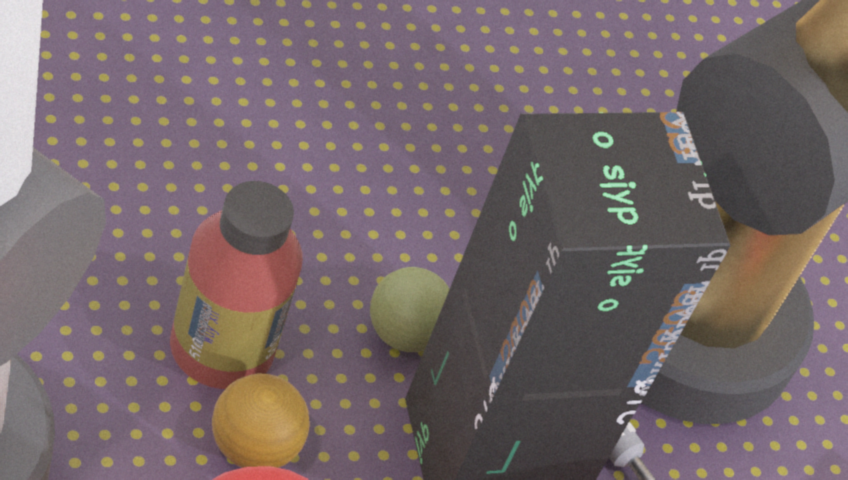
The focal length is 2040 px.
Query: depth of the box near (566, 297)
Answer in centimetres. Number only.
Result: 77.7
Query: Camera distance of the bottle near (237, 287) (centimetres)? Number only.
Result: 87.1
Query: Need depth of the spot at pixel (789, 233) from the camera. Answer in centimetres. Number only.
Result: 85.5
